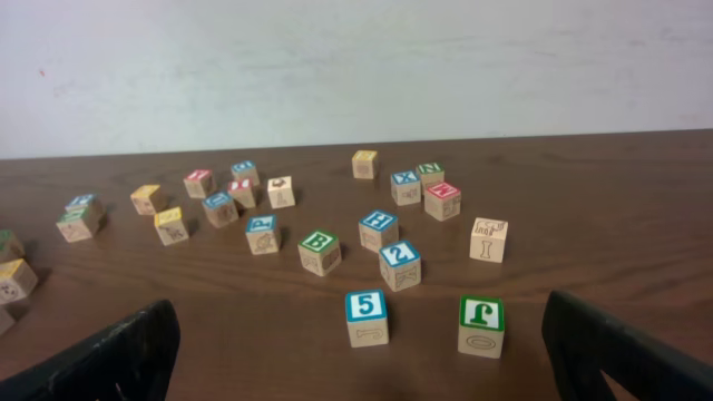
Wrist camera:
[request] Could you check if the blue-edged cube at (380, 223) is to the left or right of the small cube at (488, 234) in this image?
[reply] Left.
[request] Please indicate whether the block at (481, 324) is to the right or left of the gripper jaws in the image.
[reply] Right.
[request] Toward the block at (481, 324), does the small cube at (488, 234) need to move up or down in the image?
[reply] Down.
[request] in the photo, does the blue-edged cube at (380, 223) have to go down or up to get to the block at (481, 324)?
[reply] Down.
